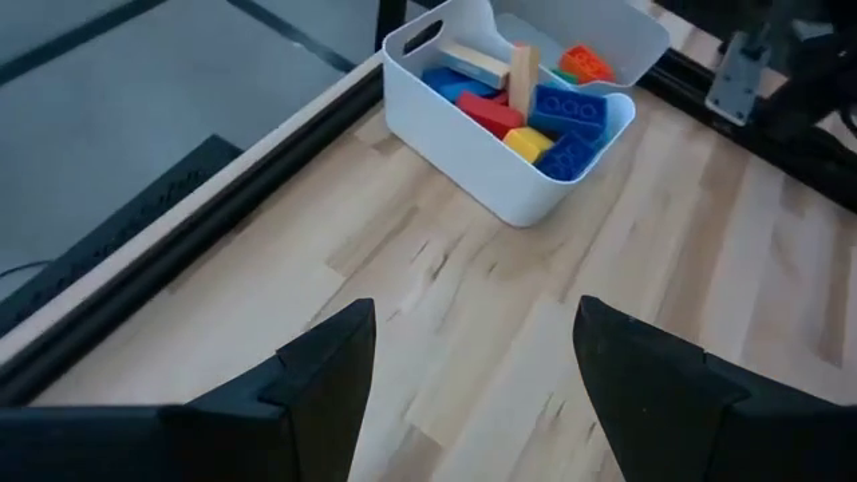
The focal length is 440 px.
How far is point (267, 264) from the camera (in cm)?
32.6
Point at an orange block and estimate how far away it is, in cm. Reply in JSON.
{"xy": [581, 62], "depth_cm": 47.5}
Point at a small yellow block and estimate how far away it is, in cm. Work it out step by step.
Position in the image: (525, 139)
Edges: (513, 130), (542, 153)
Size in the image = sqrt((542 - 513)^2 + (153 - 130)^2) = 37 px
True size: about 3.0 cm
Depth = focal length * true size / size in the image = 440 * 3.0 / 37 = 35.7 cm
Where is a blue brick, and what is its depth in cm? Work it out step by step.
Position in the image: (567, 159)
Edges: (552, 147), (583, 171)
Size in the image = sqrt((583 - 552)^2 + (171 - 147)^2) = 39 px
True size: about 3.3 cm
Depth = focal length * true size / size in the image = 440 * 3.3 / 39 = 37.2 cm
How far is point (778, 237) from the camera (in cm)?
44.5
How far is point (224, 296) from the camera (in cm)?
30.9
